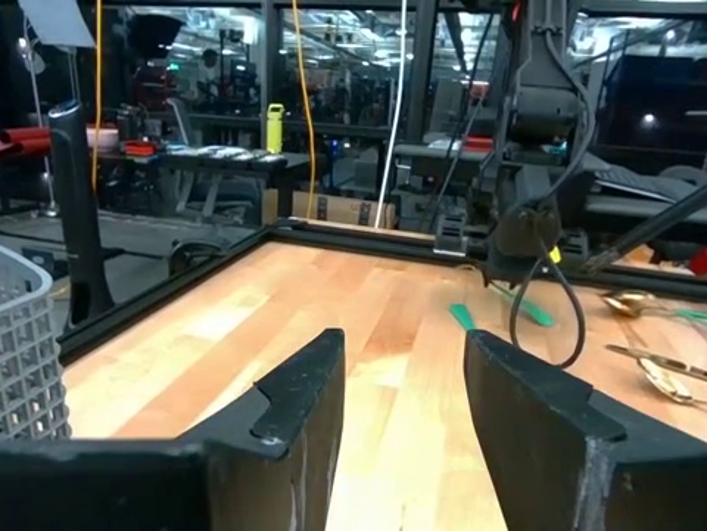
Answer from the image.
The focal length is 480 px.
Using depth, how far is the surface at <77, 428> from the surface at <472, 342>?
About 35.2 centimetres apart.
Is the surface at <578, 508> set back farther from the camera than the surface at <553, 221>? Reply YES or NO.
NO
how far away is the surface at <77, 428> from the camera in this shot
I'd say 34.6 centimetres.
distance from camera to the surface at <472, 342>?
The camera is 10.0 centimetres from the surface at <472, 342>.
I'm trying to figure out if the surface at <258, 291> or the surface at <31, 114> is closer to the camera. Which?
Going with the surface at <258, 291>.
